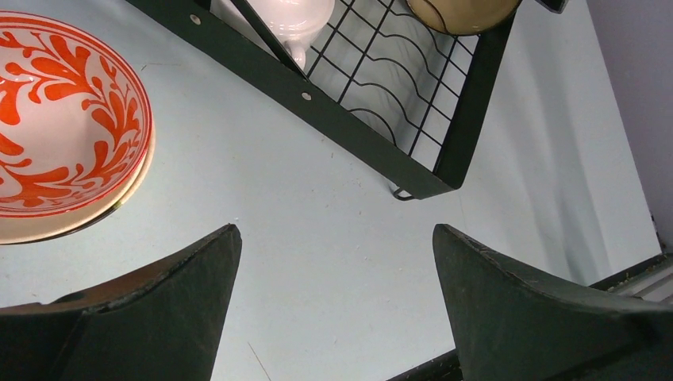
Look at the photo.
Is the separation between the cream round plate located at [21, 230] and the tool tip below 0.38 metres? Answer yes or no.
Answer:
yes
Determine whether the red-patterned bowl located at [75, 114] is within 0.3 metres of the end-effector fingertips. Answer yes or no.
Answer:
yes
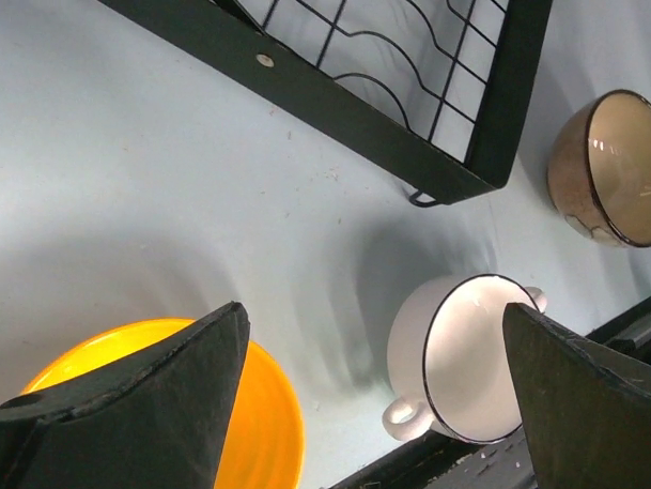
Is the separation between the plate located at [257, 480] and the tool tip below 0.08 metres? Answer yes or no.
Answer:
no
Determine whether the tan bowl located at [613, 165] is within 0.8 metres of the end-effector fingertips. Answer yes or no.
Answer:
yes
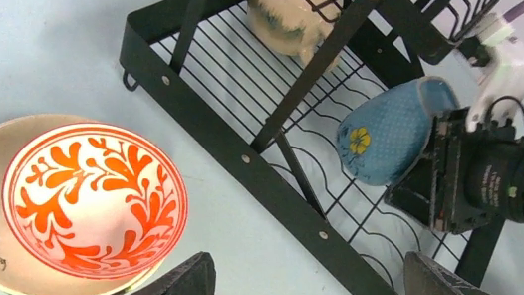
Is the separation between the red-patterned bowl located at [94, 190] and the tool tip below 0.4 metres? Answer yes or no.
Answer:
yes
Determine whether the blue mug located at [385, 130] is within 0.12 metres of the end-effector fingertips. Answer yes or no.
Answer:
no
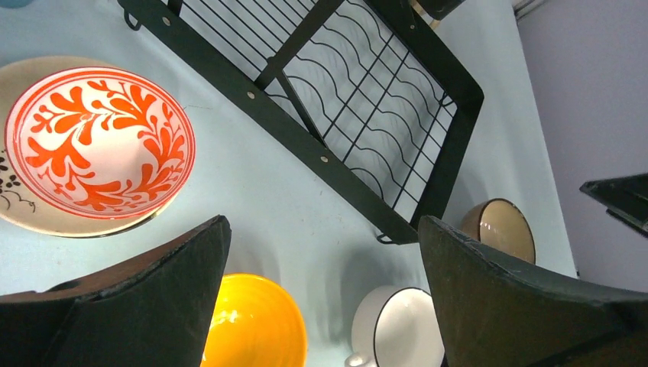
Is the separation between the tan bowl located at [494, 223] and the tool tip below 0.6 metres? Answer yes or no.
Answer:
yes
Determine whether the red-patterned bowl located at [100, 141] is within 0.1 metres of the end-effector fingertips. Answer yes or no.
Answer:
no
